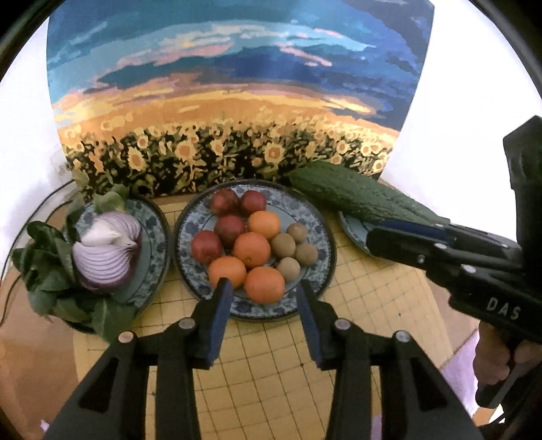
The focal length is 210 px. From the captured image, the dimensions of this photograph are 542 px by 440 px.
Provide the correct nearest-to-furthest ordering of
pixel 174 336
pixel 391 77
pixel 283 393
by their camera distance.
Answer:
pixel 174 336, pixel 283 393, pixel 391 77

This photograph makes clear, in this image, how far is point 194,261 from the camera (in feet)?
0.66

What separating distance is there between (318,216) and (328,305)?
173 millimetres

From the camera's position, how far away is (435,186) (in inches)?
11.94

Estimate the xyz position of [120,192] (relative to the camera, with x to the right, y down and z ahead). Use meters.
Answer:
(-0.157, -0.043, 0.190)

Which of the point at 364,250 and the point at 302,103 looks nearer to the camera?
the point at 302,103

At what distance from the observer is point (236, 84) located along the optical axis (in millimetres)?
175

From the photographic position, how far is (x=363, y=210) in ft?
0.78

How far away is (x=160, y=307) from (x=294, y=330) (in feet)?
0.44

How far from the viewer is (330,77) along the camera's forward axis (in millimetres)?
184

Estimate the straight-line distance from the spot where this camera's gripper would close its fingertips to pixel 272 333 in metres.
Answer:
0.08

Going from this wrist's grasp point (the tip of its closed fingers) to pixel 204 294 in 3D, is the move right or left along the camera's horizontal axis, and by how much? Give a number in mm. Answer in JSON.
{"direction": "left", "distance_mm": 52}

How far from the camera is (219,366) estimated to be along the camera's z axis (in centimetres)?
15.5

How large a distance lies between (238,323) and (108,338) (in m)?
0.12

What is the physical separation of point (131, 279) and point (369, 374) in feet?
0.69

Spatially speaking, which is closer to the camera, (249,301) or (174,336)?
(174,336)

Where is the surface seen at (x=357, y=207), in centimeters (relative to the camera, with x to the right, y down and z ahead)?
(11.8, -2.9, 23.6)

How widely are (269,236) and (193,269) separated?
0.271ft

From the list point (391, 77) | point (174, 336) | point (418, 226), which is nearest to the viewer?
point (174, 336)

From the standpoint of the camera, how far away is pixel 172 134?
200mm

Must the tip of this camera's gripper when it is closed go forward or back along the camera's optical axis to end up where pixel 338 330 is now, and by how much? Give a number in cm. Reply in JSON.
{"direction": "back", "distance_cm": 5.8}

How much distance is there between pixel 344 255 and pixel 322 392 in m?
0.16

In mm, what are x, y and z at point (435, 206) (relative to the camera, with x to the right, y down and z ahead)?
(371, -52, 327)

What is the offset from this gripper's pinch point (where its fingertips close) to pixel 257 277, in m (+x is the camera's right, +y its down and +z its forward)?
(-0.004, 0.005, 0.044)

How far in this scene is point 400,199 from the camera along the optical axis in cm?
25.5

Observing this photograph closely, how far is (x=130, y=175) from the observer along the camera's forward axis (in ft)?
0.71

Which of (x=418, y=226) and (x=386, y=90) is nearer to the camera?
(x=418, y=226)
